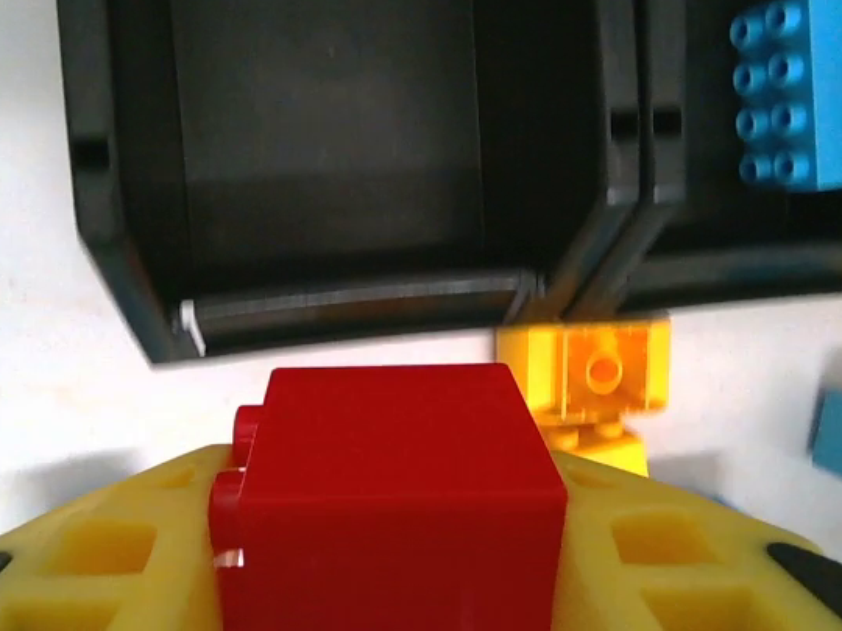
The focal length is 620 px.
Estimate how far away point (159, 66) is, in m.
0.17
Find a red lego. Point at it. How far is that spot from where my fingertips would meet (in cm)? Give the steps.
Where the fingertips would meet: pixel (386, 484), depth ≈ 9.4 cm
Red lego: pixel (395, 499), depth ≈ 6.0 cm
Forward = object depth - fingertip depth = 6.0 - 9.4 = -3.4 cm
Right of the fingertips ≈ 0.0 cm
Down from the fingertips ≈ -1.1 cm
Distance = sqrt(forward^2 + right^2 + down^2) = sqrt((-3.4)^2 + 0.0^2 + (-1.1)^2) = 3.6 cm
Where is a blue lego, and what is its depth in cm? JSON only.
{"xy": [800, 70], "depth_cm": 19.5}
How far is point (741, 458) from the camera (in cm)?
24.1
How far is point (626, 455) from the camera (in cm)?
19.6
